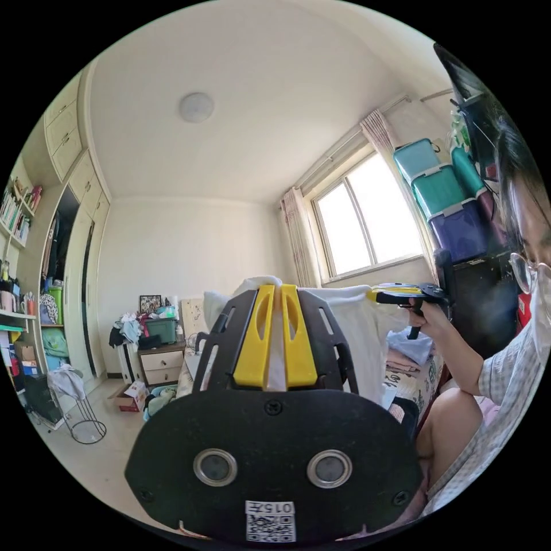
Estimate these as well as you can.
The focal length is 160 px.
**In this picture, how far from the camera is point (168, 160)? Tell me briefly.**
About 1.66 meters.

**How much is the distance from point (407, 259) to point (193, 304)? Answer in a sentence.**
It's about 3.06 meters.

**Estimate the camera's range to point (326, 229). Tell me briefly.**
Looks like 2.90 meters.

